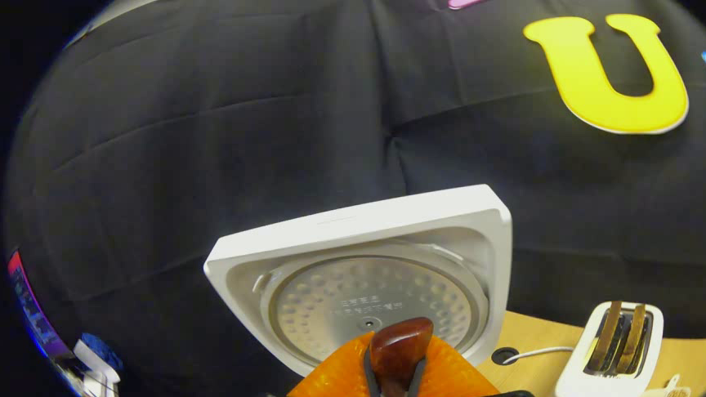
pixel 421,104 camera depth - 61 cm
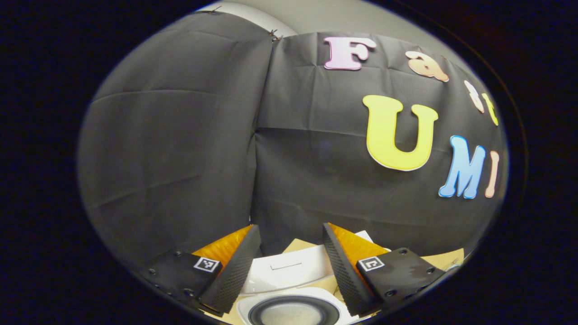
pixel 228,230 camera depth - 64 cm
